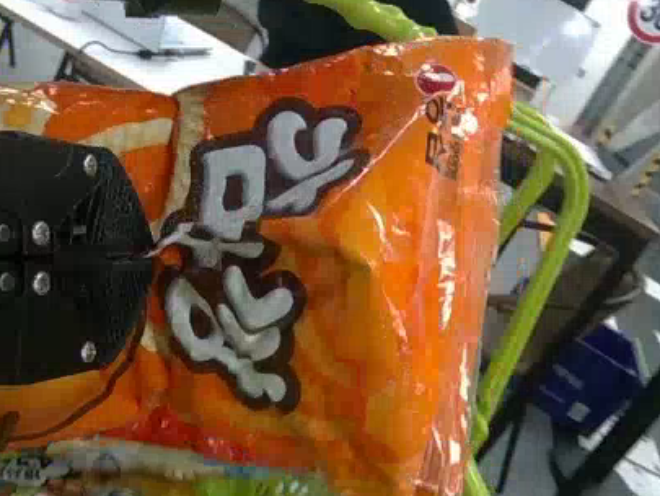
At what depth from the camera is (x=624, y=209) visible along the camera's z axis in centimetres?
98.8

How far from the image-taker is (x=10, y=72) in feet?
8.633

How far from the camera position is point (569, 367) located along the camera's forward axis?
7.423ft

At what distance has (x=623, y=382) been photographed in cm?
219.9
